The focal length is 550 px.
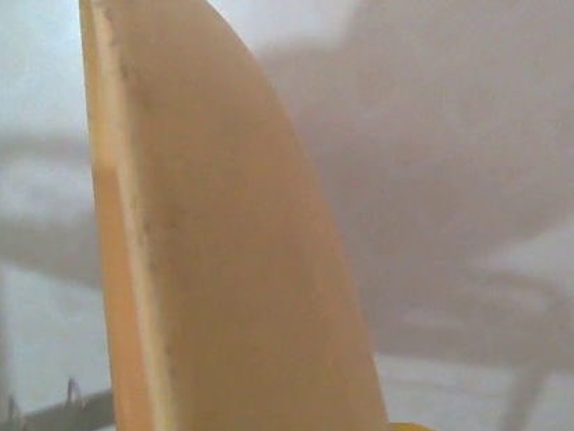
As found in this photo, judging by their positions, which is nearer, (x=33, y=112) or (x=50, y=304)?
(x=33, y=112)

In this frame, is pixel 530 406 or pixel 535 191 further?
pixel 530 406

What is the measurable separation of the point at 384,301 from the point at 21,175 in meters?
0.264

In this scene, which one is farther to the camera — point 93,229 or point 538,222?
point 93,229

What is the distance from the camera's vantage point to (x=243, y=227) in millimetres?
66

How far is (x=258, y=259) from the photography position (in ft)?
0.216

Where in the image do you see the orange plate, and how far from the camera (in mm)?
(221,275), 60 mm

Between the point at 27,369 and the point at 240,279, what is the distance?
0.472 metres

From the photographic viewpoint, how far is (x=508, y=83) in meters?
0.316

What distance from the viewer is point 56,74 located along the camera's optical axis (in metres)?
0.351

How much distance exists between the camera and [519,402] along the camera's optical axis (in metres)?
0.420

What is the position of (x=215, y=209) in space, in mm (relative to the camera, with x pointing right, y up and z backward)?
(-8, 1, -64)

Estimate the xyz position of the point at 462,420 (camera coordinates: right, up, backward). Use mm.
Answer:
(146, -171, -435)

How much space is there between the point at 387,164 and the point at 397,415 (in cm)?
22.2

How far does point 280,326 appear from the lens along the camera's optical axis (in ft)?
0.205

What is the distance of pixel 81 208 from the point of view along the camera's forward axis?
15.41 inches

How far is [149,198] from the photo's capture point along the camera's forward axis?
0.059 meters
